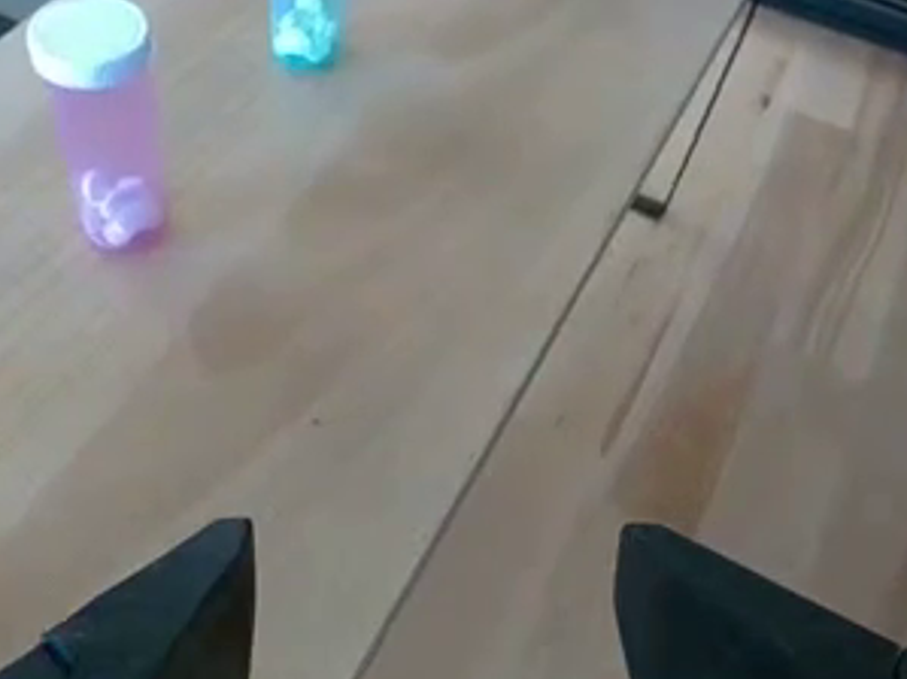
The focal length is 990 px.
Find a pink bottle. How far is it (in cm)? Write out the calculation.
Position in the image: (92, 25)
Endpoints: (58, 131), (155, 106)
Size in the image = sqrt((155 - 58)^2 + (131 - 106)^2) = 100 px
True size: about 2.3 cm
Distance from the camera = focal length * true size / size in the image = 990 * 2.3 / 100 = 22.8 cm
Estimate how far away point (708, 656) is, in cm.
8.5
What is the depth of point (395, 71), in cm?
30.8
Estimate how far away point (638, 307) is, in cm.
45.5
